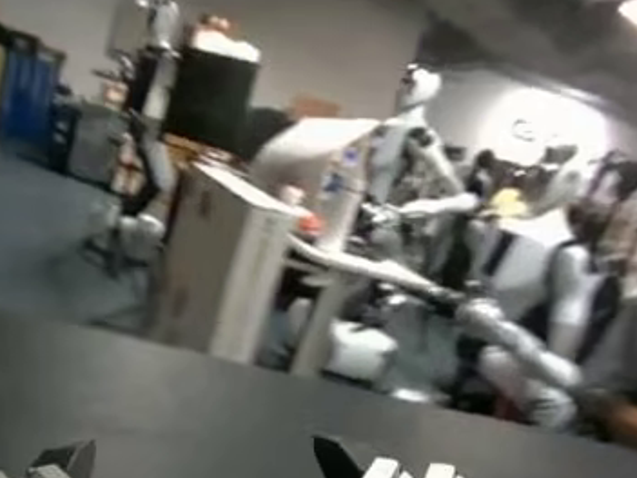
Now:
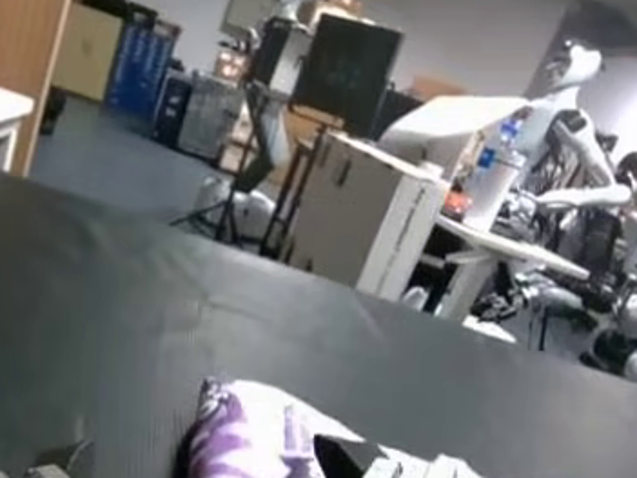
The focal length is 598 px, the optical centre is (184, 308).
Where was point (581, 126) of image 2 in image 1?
[430, 141]
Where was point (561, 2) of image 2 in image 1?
[416, 23]
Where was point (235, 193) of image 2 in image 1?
[122, 218]
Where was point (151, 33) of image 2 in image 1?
[35, 60]
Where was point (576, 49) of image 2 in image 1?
[419, 72]
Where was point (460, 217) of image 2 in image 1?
[314, 240]
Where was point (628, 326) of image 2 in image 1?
[472, 328]
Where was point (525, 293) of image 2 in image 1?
[390, 301]
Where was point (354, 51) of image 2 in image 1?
[213, 83]
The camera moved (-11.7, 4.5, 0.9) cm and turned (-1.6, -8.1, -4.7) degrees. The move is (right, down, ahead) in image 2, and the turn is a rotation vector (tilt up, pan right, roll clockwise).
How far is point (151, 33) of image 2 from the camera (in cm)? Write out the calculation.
In image 1: (35, 60)
Lens distortion: small
With the camera's turn undone = (35, 60) rotated by (1.6, 8.1, 4.7) degrees = (142, 38)
Parallax in x = 142 - 151 = -9 px, too small to triangulate
Estimated depth ≈ 665.3 cm
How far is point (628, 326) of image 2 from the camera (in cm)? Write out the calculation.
In image 1: (472, 328)
Lens distortion: too large to triangulate
Estimated depth ≈ 156.3 cm
